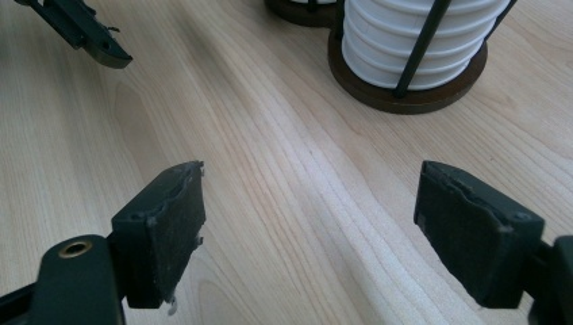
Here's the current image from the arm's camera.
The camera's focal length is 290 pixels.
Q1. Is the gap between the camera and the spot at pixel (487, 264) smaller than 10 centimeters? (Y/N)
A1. Y

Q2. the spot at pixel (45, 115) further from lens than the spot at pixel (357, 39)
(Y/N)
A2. Y

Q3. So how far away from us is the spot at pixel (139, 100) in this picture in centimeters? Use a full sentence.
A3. In this image, the depth of the spot at pixel (139, 100) is roughly 22.7 centimeters.

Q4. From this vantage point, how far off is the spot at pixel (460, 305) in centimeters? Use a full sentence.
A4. The camera is separated from the spot at pixel (460, 305) by 14.7 centimeters.

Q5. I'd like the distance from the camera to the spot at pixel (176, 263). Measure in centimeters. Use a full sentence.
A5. The picture puts the spot at pixel (176, 263) at a depth of 7.5 centimeters.

